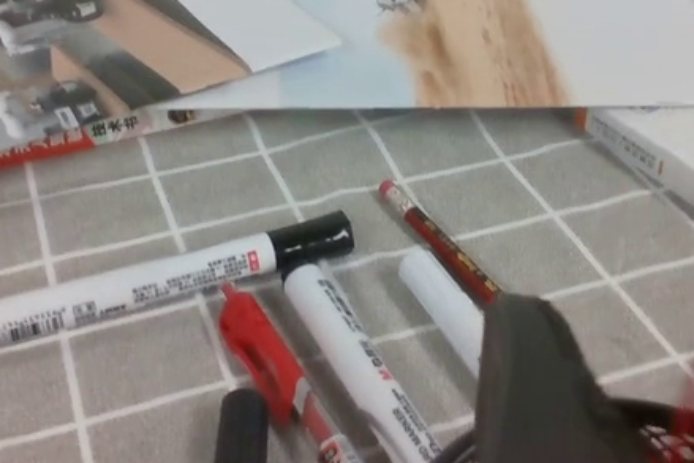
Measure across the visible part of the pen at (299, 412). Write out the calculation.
Real size: about 1.4 cm
Endpoints: (280, 425), (318, 400)
Size in pixels = sqrt((318 - 280)^2 + (425 - 400)^2) = 45 px
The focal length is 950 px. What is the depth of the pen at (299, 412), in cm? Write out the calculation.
Distance from the camera = focal length * real size / size in pixels = 950 * 1.4 / 45 = 29.6 cm
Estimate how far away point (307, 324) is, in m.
0.321
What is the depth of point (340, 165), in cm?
40.5
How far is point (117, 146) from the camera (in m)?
0.415
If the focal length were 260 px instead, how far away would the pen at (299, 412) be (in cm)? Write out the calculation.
Distance from the camera = focal length * real size / size in pixels = 260 * 1.4 / 45 = 8.1 cm
